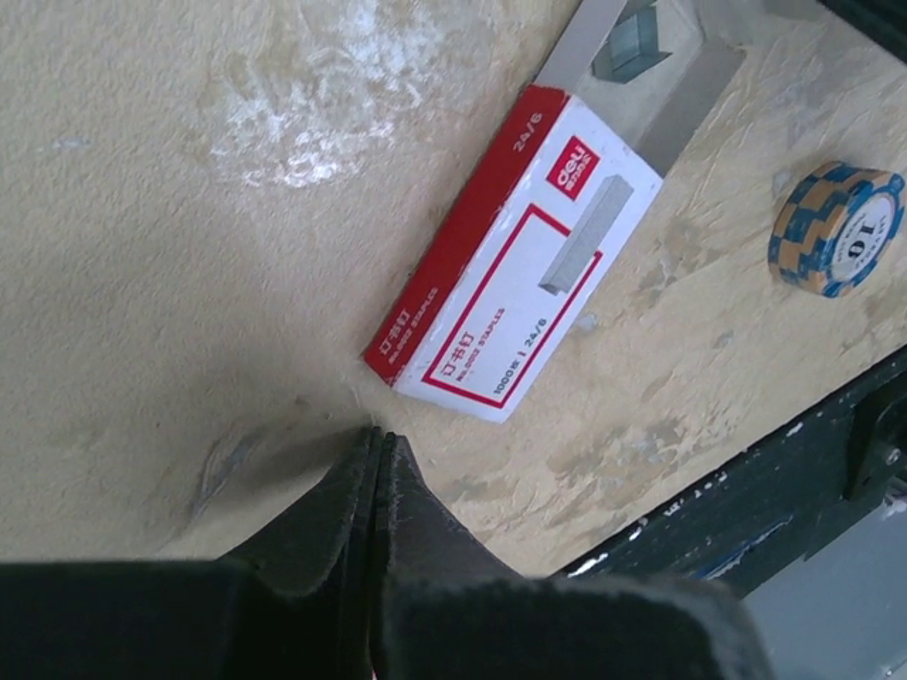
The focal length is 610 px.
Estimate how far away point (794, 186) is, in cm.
18.3
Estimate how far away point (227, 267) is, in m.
0.113
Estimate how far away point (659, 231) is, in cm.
16.4
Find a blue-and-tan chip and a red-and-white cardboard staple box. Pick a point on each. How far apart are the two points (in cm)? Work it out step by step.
Blue-and-tan chip: pixel (836, 227), depth ≈ 17.4 cm
Red-and-white cardboard staple box: pixel (513, 269), depth ≈ 12.6 cm
Gap in the image plane ≈ 10.3 cm
Depth gap = 17.4 - 12.6 = 4.8 cm
Distance = sqrt(gap in the image plane^2 + depth gap^2) = sqrt(10.3^2 + 4.8^2) = 11.4 cm
